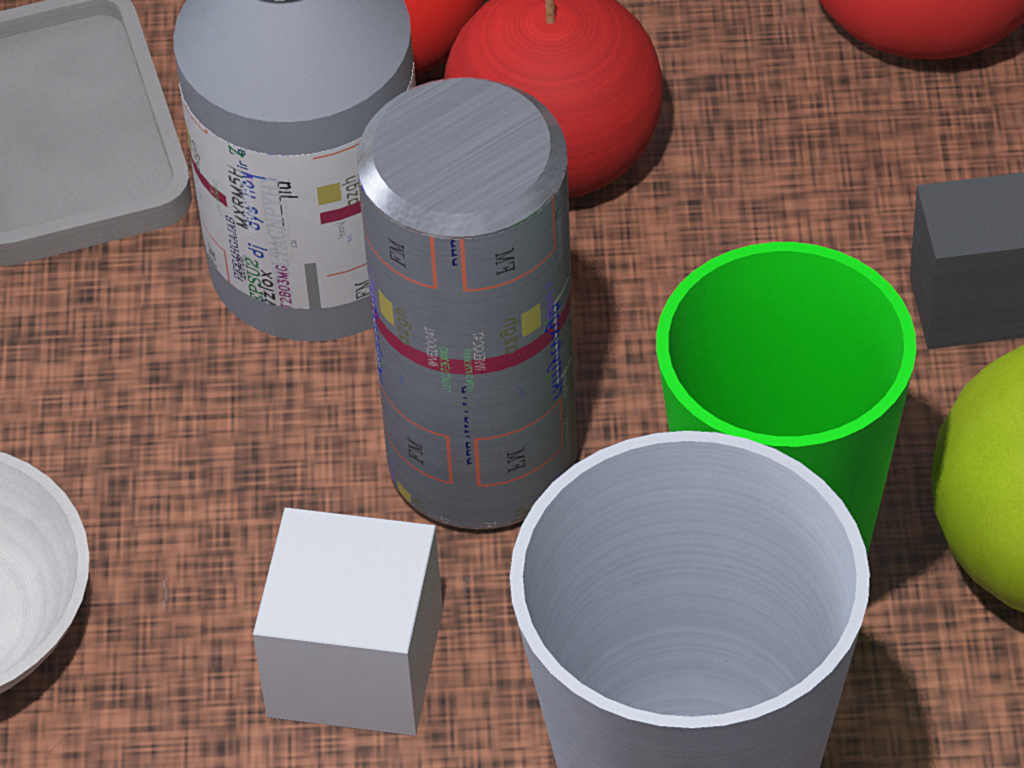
Tell me the distance from the viewpoint to the can. Report lengths in centimetres. Tell me briefly.
=> 93.5 cm, roughly.
3.3 cm of clearance, enough for the can?
=> no
How far back from the lens is the cube near [349, 621] (centimetres)? Tell me briefly.
=> Somewhere near 95.5 cm.
How far is it from the cube near [349, 621] over to the can near [470, 297] (centimetres)? Tell me briefly.
=> Approximately 9.1 cm.
